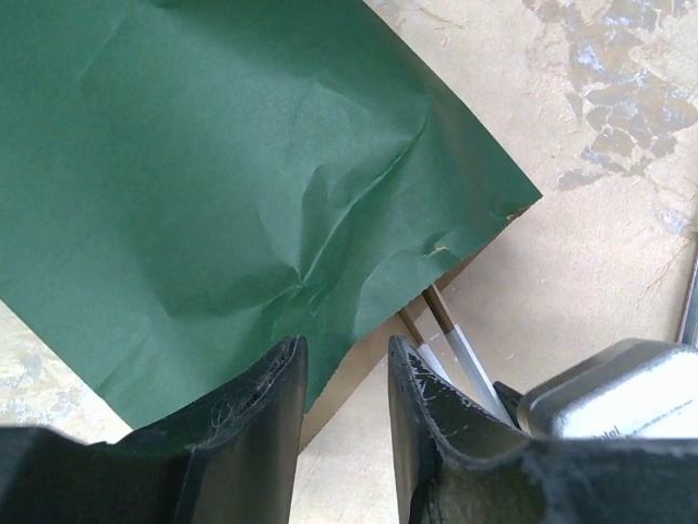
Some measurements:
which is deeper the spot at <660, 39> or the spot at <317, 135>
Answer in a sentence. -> Comparing how far the spot at <660, 39> and the spot at <317, 135> are from the camera, the farther is the spot at <660, 39>.
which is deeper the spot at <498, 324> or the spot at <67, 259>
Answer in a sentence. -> Comparing how far the spot at <498, 324> and the spot at <67, 259> are from the camera, the farther is the spot at <498, 324>.
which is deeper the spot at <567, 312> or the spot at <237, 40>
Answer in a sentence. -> Comparing how far the spot at <567, 312> and the spot at <237, 40> are from the camera, the farther is the spot at <567, 312>.
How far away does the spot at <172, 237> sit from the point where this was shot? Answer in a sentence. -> From the viewpoint of this photo, the spot at <172, 237> is 21.9 centimetres away.
